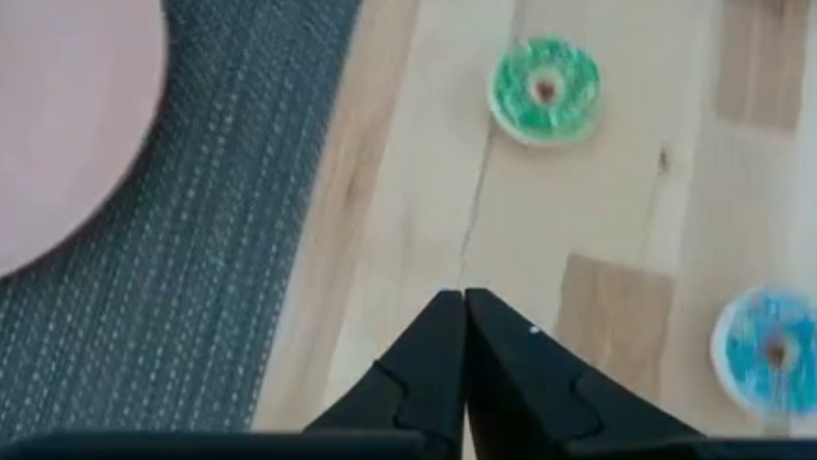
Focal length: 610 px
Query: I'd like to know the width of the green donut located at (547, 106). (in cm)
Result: It measures about 4 centimetres.
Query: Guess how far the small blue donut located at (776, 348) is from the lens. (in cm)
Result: Depth: 23 centimetres.
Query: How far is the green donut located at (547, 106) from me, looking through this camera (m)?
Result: Estimated at 0.25 metres.
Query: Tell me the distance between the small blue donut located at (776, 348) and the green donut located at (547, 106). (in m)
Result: Close to 0.13 metres.
